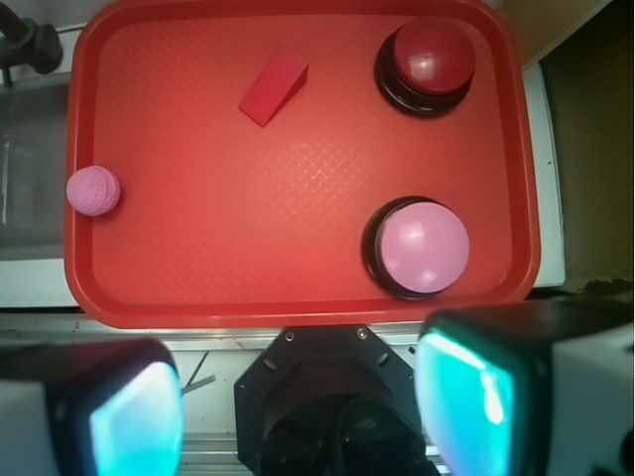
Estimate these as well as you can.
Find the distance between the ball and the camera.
~26.1 cm
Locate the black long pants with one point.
no black long pants visible
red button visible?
yes
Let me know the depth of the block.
~28.0 cm
